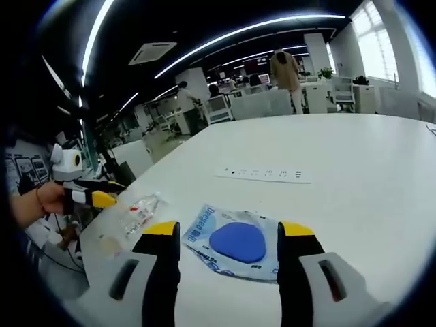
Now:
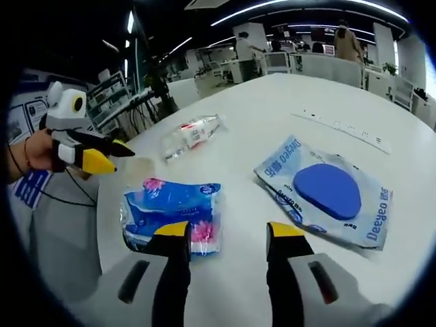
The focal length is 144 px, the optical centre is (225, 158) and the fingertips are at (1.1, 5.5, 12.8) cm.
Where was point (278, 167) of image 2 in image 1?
[198, 234]
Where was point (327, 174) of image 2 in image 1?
[236, 230]
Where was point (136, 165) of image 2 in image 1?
[107, 243]
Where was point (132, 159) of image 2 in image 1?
[103, 240]
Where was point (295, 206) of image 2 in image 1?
[211, 259]
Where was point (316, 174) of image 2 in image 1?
[227, 232]
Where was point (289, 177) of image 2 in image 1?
[206, 239]
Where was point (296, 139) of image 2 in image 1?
[209, 208]
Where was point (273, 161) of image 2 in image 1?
[192, 231]
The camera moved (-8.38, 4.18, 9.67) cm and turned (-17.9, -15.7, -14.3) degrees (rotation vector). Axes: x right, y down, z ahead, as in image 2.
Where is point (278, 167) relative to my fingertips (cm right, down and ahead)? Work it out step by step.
Match in image 1: (198, 234)
Lens distortion: too large to triangulate
Depth by eye ≈ 20.5 cm
Right of the camera ≈ 7.9 cm
Down from the camera ≈ 1.3 cm
From the fingertips = (right, down, depth) - fingertips = (7.9, 1.3, 20.5) - (1.1, 5.5, 12.8) = (6.8, -4.2, 7.7) cm
If I closed now, would that point be between the fingertips? no
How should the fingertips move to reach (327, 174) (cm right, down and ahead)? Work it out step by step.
Match in image 1: (236, 230)
Lens distortion: too large to triangulate
Depth by eye ≈ 17.0 cm
Right of the camera ≈ 14.7 cm
Down from the camera ≈ 2.3 cm
From the fingertips = (right, down, depth) - fingertips = (14.7, 2.3, 17.0) - (1.1, 5.5, 12.8) = (13.6, -3.2, 4.2) cm
If I closed now, would that point be between the fingertips? no
